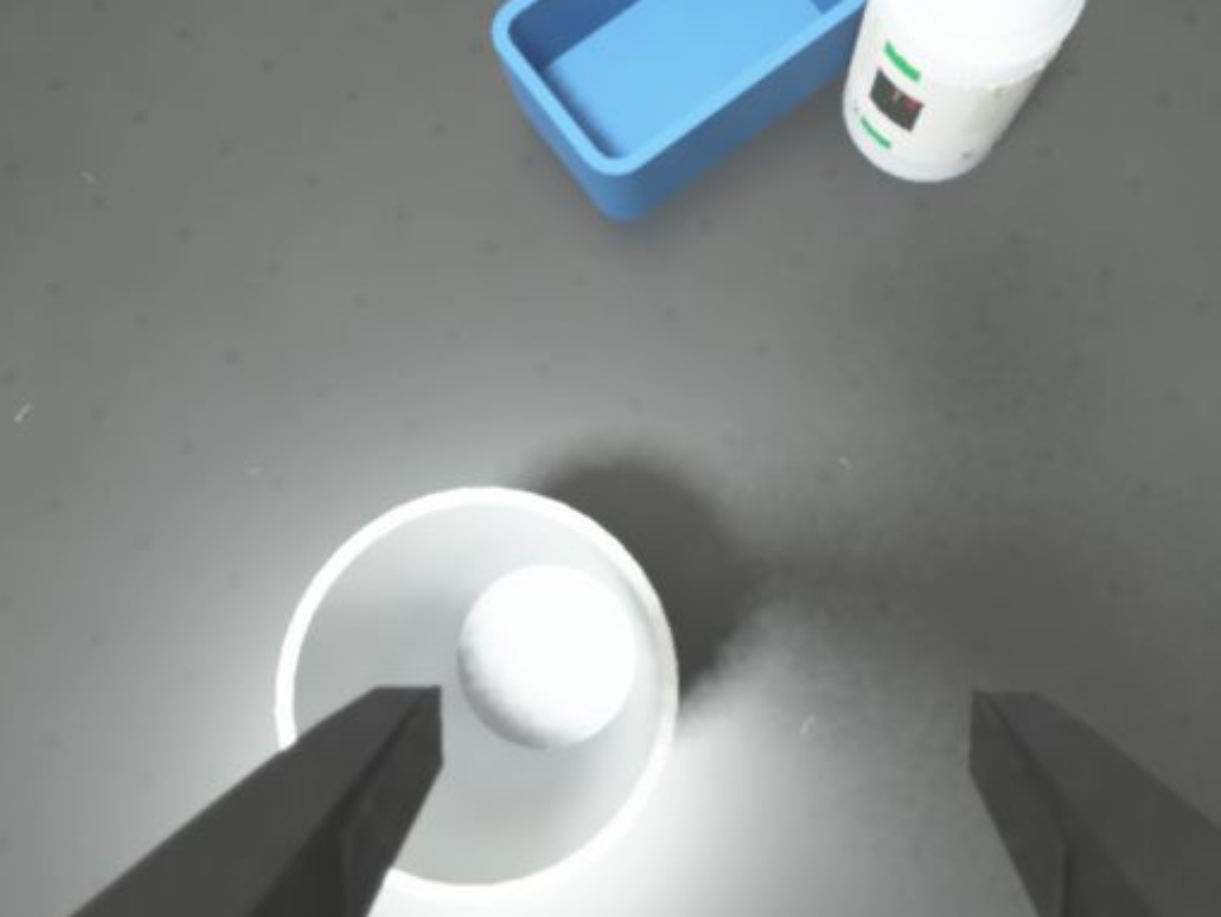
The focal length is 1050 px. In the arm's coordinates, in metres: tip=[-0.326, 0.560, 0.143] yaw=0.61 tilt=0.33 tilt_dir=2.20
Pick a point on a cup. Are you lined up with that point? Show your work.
Cup: at (501, 678)
Spot straight below the gripper: (709, 646)
Gap right in the picture: about -0.063 m
Gap up in the picture: about -0.010 m
Picture right, in the arm's axes = (cos(yaw), sin(yaw)) = (cos(0.61), sin(0.61)) = (0.820, 0.573)
Picture up, in the arm's axes = (-sin(yaw), cos(yaw)) = (-0.573, 0.820)
Move = gap right * picture right + gap up * picture up = -0.063 * (0.820, 0.573) + (-0.010) * (-0.573, 0.820) = (-0.046, -0.044) m
Target = tip + move = (-0.326, 0.560) + (-0.046, -0.044) = (-0.372, 0.516) m
Distance to move = sqrt((-0.046)^2 + (-0.044)^2) = 0.064 m
Lined up (within 0.02 m)? 0.064 >= 0.02, so no
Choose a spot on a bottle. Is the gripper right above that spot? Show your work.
Bottle: at (970, 5)
Spot straight below the gripper: (709, 646)
Gap right in the picture: about 0.063 m
Gap up in the picture: about 0.160 m
Picture right, in the arm's axes = (cos(yaw), sin(yaw)) = (cos(0.61), sin(0.61)) = (0.820, 0.573)
Picture up, in the arm's axes = (-sin(yaw), cos(yaw)) = (-0.573, 0.820)
Move = gap right * picture right + gap up * picture up = 0.063 * (0.820, 0.573) + 0.160 * (-0.573, 0.820) = (-0.040, 0.167) m
Target = tip + move = (-0.326, 0.560) + (-0.040, 0.167) = (-0.366, 0.727) m
Distance to move = sqrt((-0.040)^2 + 0.167^2) = 0.172 m
Lined up (within 0.02 m)? 0.172 >= 0.02, so no
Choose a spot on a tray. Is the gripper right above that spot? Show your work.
Tray: at (685, 29)
Spot straight below the gripper: (709, 646)
Gap right in the picture: about -0.010 m
Gap up in the picture: about 0.202 m
Picture right, in the arm's axes = (cos(yaw), sin(yaw)) = (cos(0.61), sin(0.61)) = (0.820, 0.573)
Picture up, in the arm's axes = (-sin(yaw), cos(yaw)) = (-0.573, 0.820)
Move = gap right * picture right + gap up * picture up = -0.010 * (0.820, 0.573) + 0.202 * (-0.573, 0.820) = (-0.124, 0.160) m
Target = tip + move = (-0.326, 0.560) + (-0.124, 0.160) = (-0.450, 0.720) m
Distance to move = sqrt((-0.124)^2 + 0.160^2) = 0.202 m
Lined up (within 0.02 m)? 0.202 >= 0.02, so no
